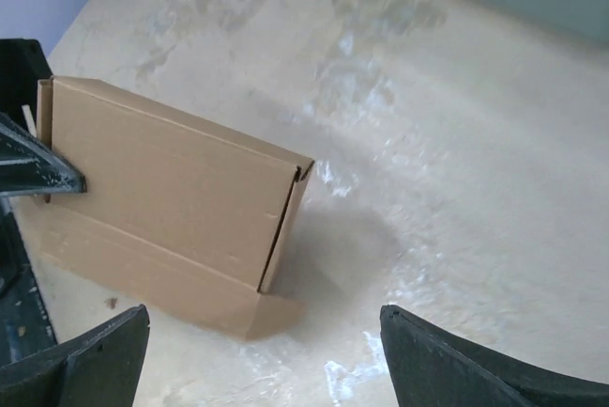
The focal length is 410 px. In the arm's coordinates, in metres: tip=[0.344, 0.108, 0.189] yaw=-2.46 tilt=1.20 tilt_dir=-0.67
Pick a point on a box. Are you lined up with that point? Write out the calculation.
Box: pixel (173, 232)
Spot straight below the gripper: (388, 337)
Error right in the picture ≈ -0.113 m
Error up in the picture ≈ 0.067 m
Picture right, in the arm's axes = (cos(yaw), sin(yaw)) = (cos(-2.46), sin(-2.46)) = (-0.777, -0.630)
Picture up, in the arm's axes = (-sin(yaw), cos(yaw)) = (0.630, -0.777)
Move = error right × picture right + error up × picture up = -0.113 × (-0.777, -0.630) + 0.067 × (0.630, -0.777) = (0.130, 0.019) m
Goal = tip + move = (0.344, 0.108) + (0.130, 0.019) = (0.474, 0.127) m
Length of the move = √(0.130² + 0.019²) = 0.131 m
Lined up (within 0.02 m)? 0.131 ≥ 0.02, so no
